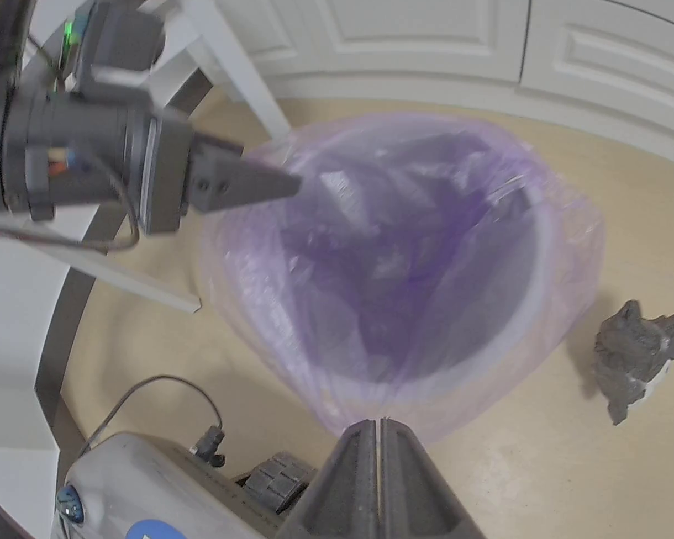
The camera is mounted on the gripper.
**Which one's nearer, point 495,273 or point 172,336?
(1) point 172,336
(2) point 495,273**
2

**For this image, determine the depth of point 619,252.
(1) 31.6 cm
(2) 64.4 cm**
1

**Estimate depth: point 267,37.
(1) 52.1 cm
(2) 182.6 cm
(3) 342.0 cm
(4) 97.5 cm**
1

